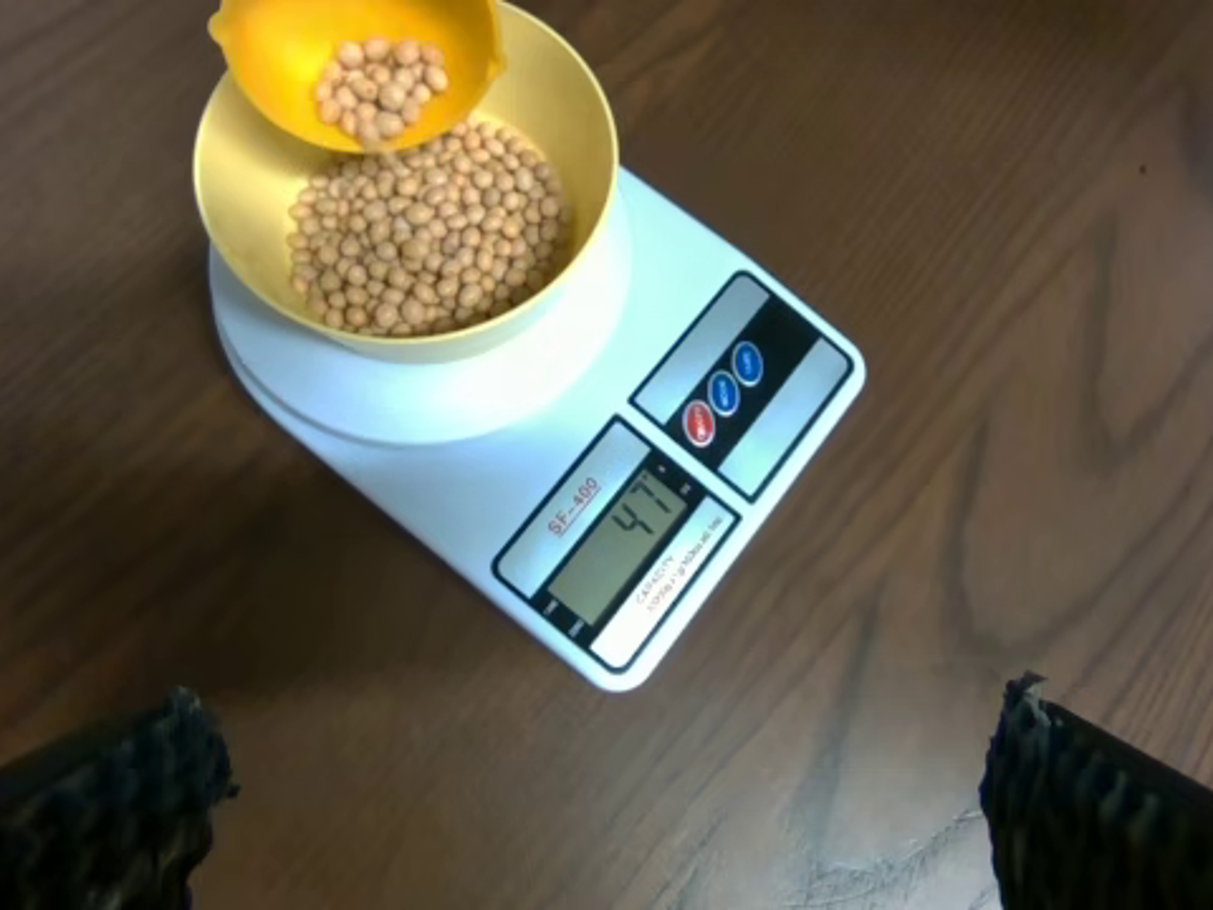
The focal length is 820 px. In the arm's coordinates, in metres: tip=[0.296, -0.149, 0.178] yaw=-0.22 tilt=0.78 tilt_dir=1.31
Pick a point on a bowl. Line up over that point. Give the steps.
Bowl: at (585, 152)
Going straight down, the gripper lands at: (581, 739)
Gap right in the image ≈ -0.004 m
Gap up in the image ≈ 0.172 m
Image right, in the arm's axes = (cos(yaw), sin(yaw)) = (cos(-0.22), sin(-0.22)) = (0.976, -0.218)
Image up, in the arm's axes = (-sin(yaw), cos(yaw)) = (0.218, 0.976)
Move = gap right × image right + gap up × image up = -0.004 × (0.976, -0.218) + 0.172 × (0.218, 0.976) = (0.034, 0.169) m
Goal = tip + move = (0.296, -0.149) + (0.034, 0.169) = (0.330, 0.020) m
Distance to move = √(0.034² + 0.169²) = 0.172 m
Lined up to begin with (within 0.02 m)? 0.172 ≥ 0.02, so no
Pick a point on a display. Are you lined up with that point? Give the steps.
Display: at (620, 537)
Going straight down, the gripper lands at: (581, 739)
Gap right in the image ≈ 0.012 m
Gap up in the image ≈ 0.063 m
Image right, in the arm's axes = (cos(yaw), sin(yaw)) = (cos(-0.22), sin(-0.22)) = (0.976, -0.218)
Image up, in the arm's axes = (-sin(yaw), cos(yaw)) = (0.218, 0.976)
Move = gap right × image right + gap up × image up = 0.012 × (0.976, -0.218) + 0.063 × (0.218, 0.976) = (0.025, 0.059) m
Goal = tip + move = (0.296, -0.149) + (0.025, 0.059) = (0.321, -0.090) m
Distance to move = √(0.025² + 0.059²) = 0.064 m
Lined up (within 0.02 m)? 0.064 ≥ 0.02, so no
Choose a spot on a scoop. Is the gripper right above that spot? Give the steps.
Scoop: at (357, 61)
Going straight down, the gripper lands at: (581, 739)
Gap right in the image ≈ -0.075 m
Gap up in the image ≈ 0.198 m
Image right, in the arm's axes = (cos(yaw), sin(yaw)) = (cos(-0.22), sin(-0.22)) = (0.976, -0.218)
Image up, in the arm's axes = (-sin(yaw), cos(yaw)) = (0.218, 0.976)
Move = gap right × image right + gap up × image up = -0.075 × (0.976, -0.218) + 0.198 × (0.218, 0.976) = (-0.030, 0.210) m
Goal = tip + move = (0.296, -0.149) + (-0.030, 0.210) = (0.266, 0.061) m
Distance to move = √((-0.030)² + 0.210²) = 0.212 m
Lined up (within 0.02 m)? 0.212 ≥ 0.02, so no
